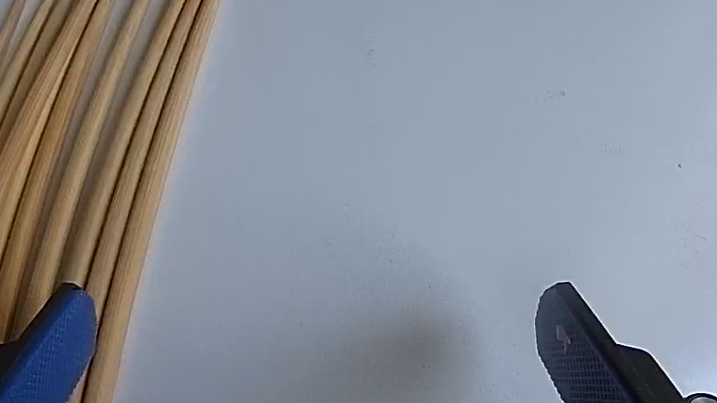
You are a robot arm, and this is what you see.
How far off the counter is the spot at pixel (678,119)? approx. 0.0 centimetres
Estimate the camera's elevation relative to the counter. approx. 13.3 centimetres
